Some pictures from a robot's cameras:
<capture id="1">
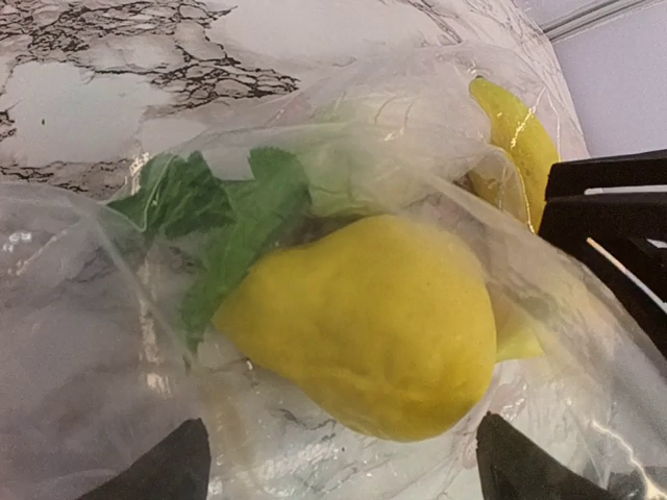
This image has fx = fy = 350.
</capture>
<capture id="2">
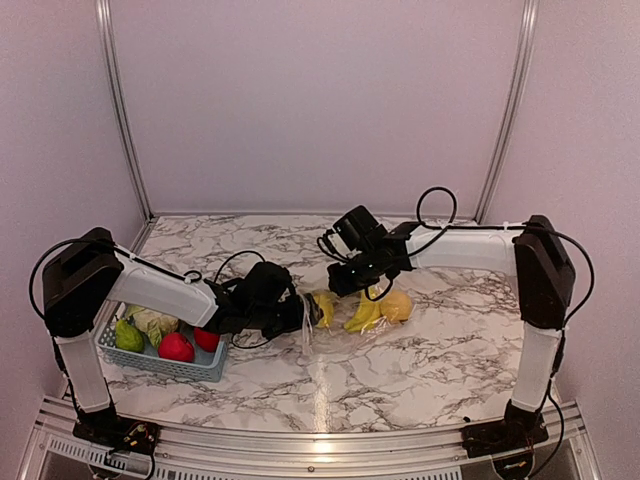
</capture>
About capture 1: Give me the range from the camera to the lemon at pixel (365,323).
Depth: 3.4 inches.
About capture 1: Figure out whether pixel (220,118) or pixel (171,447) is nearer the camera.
That's pixel (171,447).
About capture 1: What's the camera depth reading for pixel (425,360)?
Its depth is about 3.2 inches.
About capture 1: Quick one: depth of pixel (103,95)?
Somewhere near 3.8 inches.
